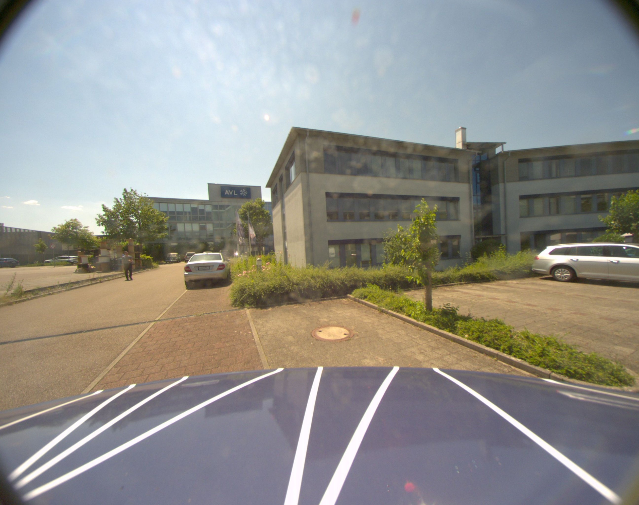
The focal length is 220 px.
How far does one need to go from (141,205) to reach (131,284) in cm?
2534

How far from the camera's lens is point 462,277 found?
879 centimetres

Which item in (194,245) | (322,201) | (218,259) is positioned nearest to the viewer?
(218,259)

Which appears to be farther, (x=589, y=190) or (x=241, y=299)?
(x=589, y=190)

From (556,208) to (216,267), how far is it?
2922 cm

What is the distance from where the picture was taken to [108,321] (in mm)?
5562

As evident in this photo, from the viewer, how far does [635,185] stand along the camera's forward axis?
1904 cm

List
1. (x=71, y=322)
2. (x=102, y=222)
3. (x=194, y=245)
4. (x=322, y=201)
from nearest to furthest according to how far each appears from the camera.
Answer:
(x=71, y=322), (x=322, y=201), (x=102, y=222), (x=194, y=245)

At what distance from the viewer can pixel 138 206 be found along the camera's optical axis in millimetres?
29632

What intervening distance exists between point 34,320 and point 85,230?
39584mm

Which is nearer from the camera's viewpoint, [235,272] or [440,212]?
[235,272]

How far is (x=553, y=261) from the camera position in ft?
28.9

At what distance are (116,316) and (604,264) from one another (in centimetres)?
1519

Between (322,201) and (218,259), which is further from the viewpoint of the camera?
(322,201)

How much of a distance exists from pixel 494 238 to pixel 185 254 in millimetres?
43051

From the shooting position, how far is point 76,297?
9340 millimetres

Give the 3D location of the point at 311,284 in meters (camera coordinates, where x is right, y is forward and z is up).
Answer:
(-0.29, 6.72, -0.89)

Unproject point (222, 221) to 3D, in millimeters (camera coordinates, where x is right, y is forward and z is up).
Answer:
(-19447, 44294, 6623)

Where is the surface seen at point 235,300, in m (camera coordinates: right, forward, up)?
(-2.33, 6.17, -1.24)

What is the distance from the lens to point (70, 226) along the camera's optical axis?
1293 inches

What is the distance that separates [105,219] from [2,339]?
34.0m

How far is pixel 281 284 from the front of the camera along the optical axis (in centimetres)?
631

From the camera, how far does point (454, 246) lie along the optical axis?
62.4 ft
